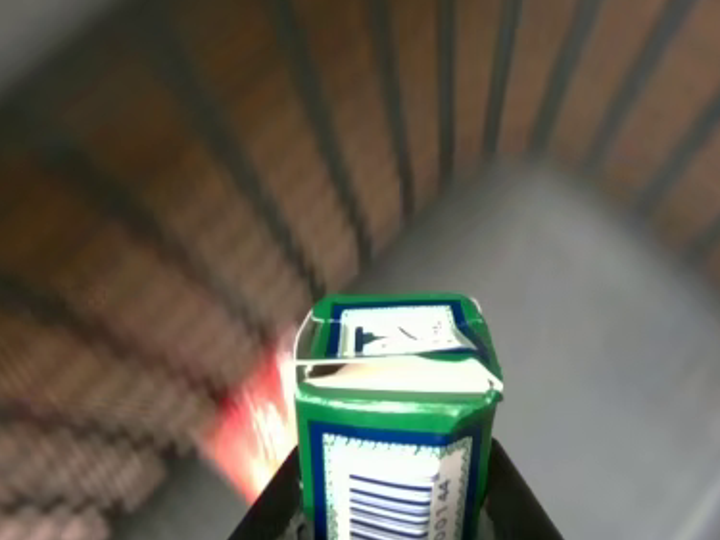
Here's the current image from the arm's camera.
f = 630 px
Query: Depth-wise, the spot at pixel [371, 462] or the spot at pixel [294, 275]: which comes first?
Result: the spot at pixel [371, 462]
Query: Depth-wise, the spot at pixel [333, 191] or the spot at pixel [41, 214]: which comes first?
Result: the spot at pixel [41, 214]
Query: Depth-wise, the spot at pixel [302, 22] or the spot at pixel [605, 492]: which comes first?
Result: the spot at pixel [302, 22]
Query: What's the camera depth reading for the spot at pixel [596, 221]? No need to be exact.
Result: Estimated at 36 centimeters.
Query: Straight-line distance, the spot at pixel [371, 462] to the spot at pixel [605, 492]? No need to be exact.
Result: They're about 29 centimeters apart.
